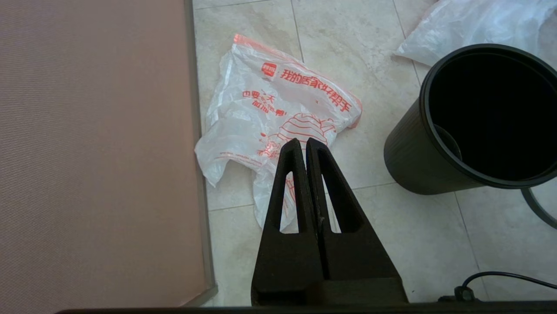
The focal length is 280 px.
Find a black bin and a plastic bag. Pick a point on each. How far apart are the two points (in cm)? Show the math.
Black bin: at (472, 138), depth ~ 65.5 cm
Plastic bag: at (277, 103), depth ~ 73.9 cm
Gap across the image ~ 47.0 cm
Depth gap = 73.9 - 65.5 = 8.4 cm
Total distance = sqrt(gap across the image**2 + depth gap**2) = sqrt(47.0**2 + 8.4**2) = 47.7 cm
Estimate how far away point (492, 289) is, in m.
0.63
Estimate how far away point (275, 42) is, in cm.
79.8
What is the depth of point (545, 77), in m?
0.47
